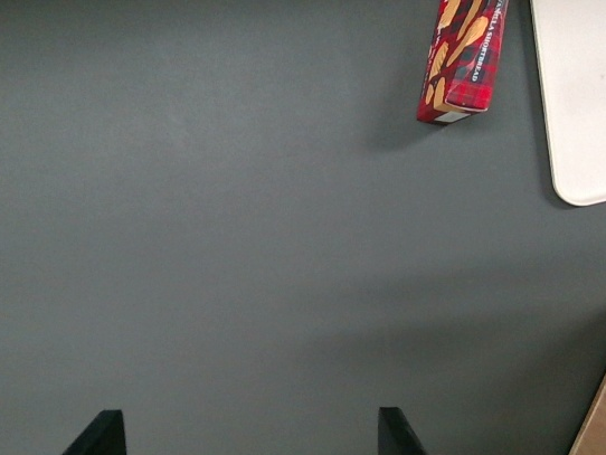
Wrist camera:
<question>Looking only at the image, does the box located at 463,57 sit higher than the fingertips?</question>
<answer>Yes.</answer>
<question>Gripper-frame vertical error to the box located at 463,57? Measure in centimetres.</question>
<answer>20.7 up</answer>
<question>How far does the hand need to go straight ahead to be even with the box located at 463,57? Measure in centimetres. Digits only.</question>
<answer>26.1</answer>
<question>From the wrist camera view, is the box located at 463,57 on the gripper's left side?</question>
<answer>No.</answer>
